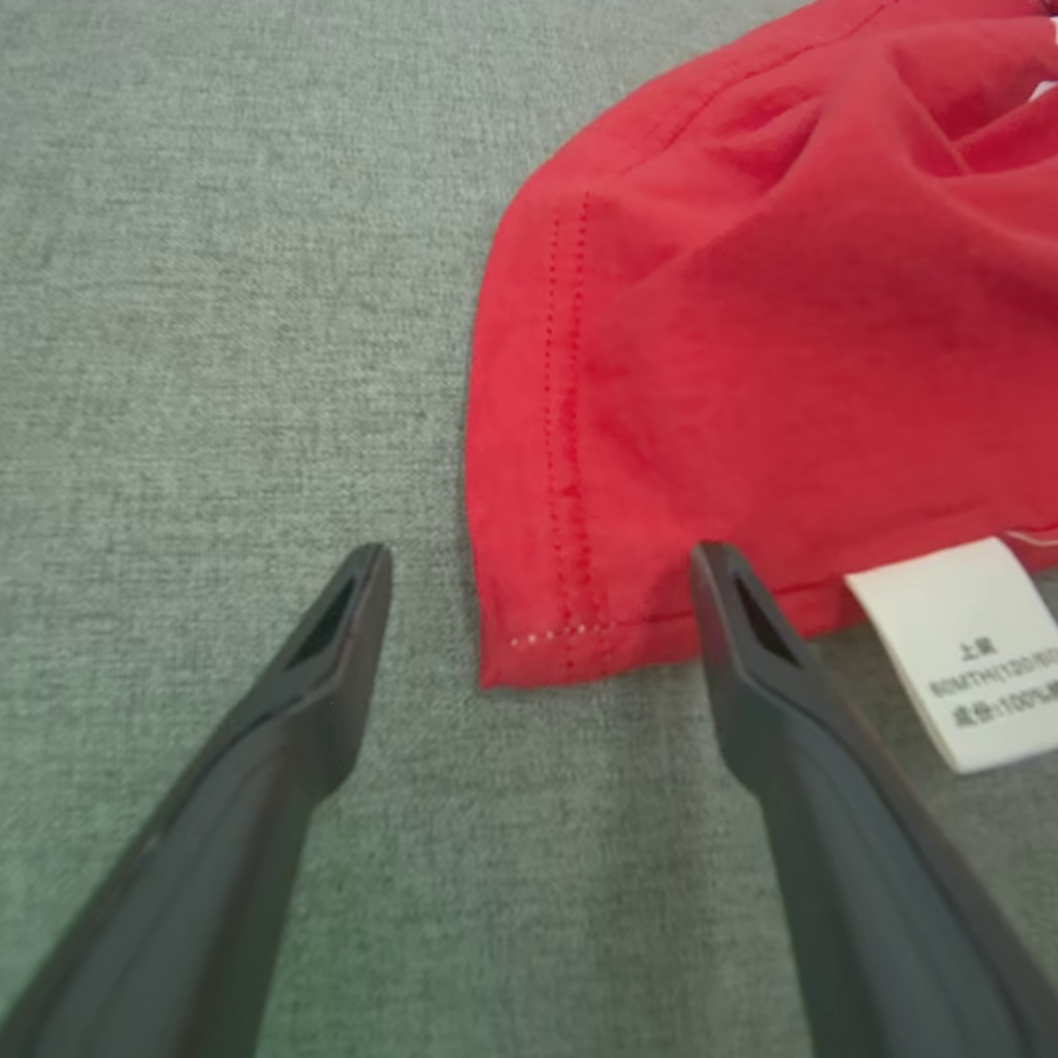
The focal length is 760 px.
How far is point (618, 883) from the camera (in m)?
0.091
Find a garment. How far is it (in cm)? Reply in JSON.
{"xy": [1028, 254], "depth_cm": 12.3}
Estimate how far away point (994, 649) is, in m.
0.100
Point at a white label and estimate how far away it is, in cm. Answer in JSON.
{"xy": [980, 649], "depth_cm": 10.0}
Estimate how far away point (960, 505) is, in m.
0.118
